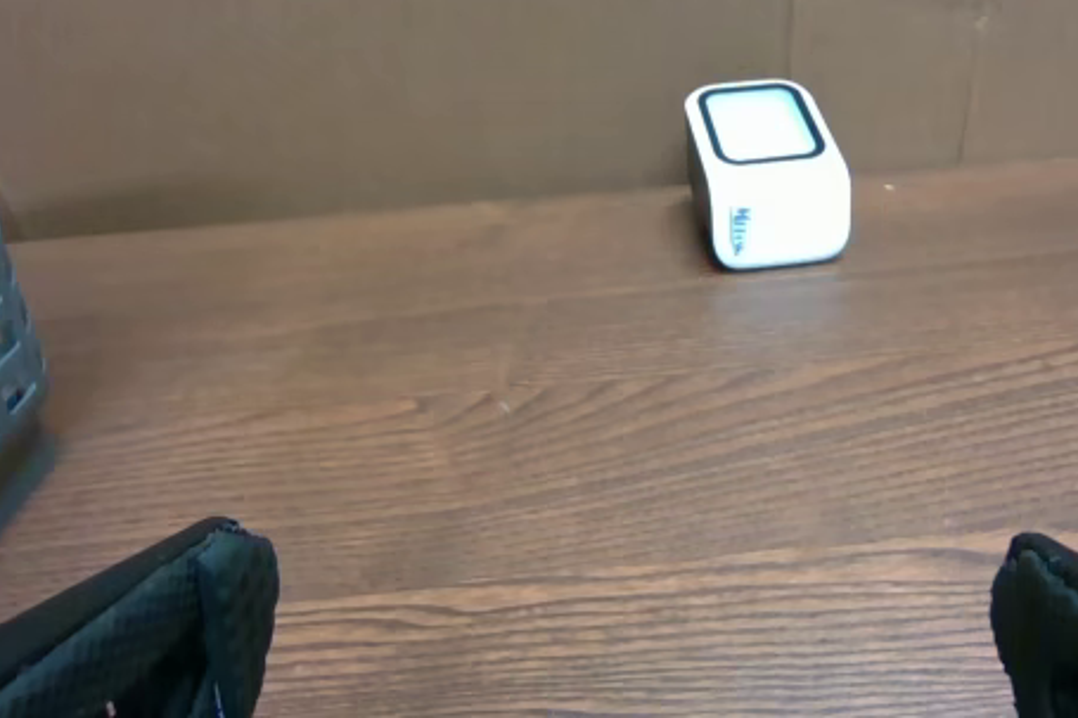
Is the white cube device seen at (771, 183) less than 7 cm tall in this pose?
nope

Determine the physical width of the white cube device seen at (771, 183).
~9.5 cm

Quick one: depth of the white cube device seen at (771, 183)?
~47.5 cm

